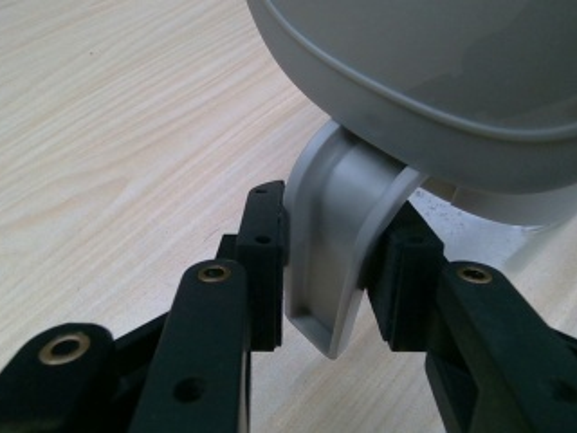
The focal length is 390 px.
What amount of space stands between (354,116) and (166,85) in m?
0.20

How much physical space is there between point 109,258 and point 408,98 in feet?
0.49

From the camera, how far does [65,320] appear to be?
6.18 inches

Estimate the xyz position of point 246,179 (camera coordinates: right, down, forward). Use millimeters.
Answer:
(-21, -18, 196)

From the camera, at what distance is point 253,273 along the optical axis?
8.2 cm

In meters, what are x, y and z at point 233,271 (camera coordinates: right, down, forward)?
(-0.011, 0.011, 0.076)

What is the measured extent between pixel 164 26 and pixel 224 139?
0.451 ft

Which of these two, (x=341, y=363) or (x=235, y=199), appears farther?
(x=235, y=199)

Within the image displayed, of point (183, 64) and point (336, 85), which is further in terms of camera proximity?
point (183, 64)

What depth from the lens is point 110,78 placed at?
0.26 metres

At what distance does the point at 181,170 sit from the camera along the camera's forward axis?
0.20 meters

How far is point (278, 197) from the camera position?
3.98 inches

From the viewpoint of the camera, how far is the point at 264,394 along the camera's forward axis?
136 mm

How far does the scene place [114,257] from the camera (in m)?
0.17

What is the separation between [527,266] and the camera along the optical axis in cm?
15.9

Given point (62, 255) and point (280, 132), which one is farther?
point (280, 132)
